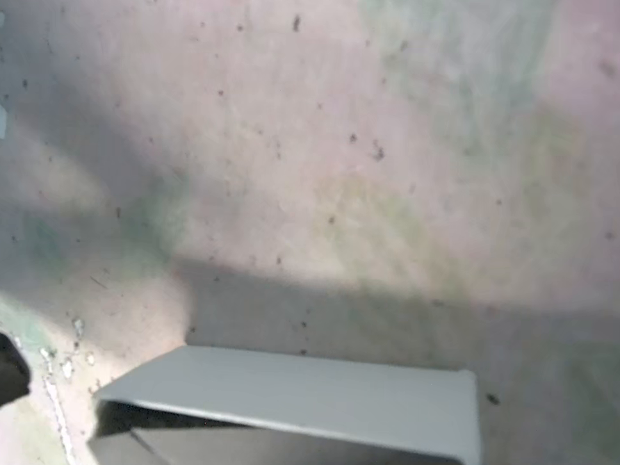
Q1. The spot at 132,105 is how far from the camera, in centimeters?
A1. 10.8 cm.

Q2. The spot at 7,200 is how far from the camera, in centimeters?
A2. 12.6 cm.

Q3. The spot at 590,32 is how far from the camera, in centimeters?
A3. 7.9 cm.

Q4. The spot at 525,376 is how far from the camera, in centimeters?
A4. 8.6 cm.

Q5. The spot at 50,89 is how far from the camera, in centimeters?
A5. 11.6 cm.

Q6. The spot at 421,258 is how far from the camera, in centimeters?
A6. 9.0 cm.

